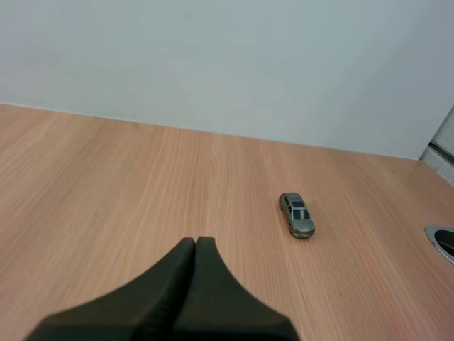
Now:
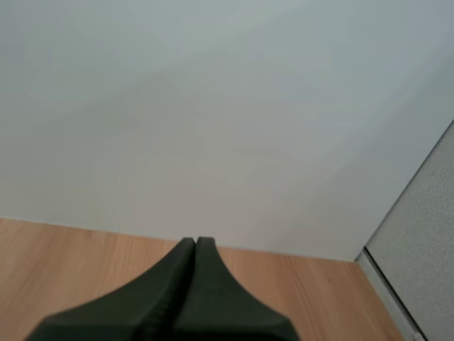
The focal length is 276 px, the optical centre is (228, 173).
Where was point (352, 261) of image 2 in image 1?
[416, 159]
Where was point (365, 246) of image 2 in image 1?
[431, 142]
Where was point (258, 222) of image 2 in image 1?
[312, 108]
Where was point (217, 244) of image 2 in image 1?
[267, 140]
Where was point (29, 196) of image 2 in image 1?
[76, 83]
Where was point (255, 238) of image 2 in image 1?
[308, 130]
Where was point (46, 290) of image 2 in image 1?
[100, 161]
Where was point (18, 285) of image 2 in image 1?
[73, 155]
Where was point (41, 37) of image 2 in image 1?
out of view
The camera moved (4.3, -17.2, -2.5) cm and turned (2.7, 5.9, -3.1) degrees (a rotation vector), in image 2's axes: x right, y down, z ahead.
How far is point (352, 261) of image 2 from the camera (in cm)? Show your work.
Same point in image 1: (416, 159)
Lens distortion: small
With the camera's turn undone = (416, 159) rotated by (-2.7, -5.9, 3.1) degrees = (377, 181)
Disparity in y = 181 − 261 = -80 px
Pixels from centre = 181 − 173 = 8 px
Depth = (focal length × move down − pixels from centre × move ahead) / disparity = (276 × (-17.2) − 8 × (-2.5)) / (-80) = (-4747.2 − (-20)) / (-80) = -4727.2 / (-80) = 59.1 cm
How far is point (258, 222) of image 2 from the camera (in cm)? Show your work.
Same point in image 1: (312, 108)
Lens distortion: small
With the camera's turn undone = (312, 108) rotated by (-2.7, -5.9, 3.1) degrees = (284, 127)
Disparity in y = 127 − 222 = -95 px
Pixels from centre = 127 − 173 = -46 px
Depth = (focal length × move down − pixels from centre × move ahead) / disparity = (276 × (-17.2) − (-46) × (-2.5)) / (-95) = (-4747.2 − 115) / (-95) = -4862.2 / (-95) = 51.2 cm
